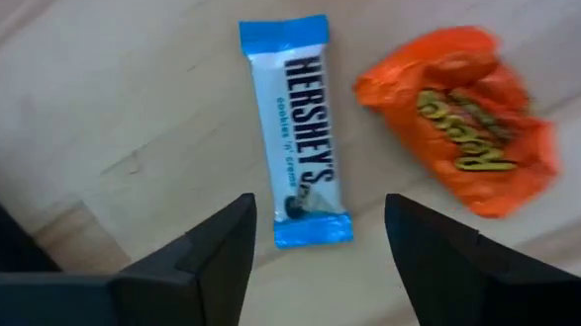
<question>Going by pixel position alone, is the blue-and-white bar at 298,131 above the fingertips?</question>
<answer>yes</answer>
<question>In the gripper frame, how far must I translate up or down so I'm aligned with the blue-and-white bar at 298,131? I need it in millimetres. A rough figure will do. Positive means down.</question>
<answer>-19</answer>
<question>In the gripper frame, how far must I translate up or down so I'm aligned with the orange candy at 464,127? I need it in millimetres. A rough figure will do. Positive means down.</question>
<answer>-23</answer>
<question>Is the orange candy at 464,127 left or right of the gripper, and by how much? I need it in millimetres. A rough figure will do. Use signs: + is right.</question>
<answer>+54</answer>
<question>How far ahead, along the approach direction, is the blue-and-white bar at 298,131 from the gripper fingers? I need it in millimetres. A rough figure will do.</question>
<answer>26</answer>
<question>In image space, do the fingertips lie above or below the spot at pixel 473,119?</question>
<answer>below</answer>
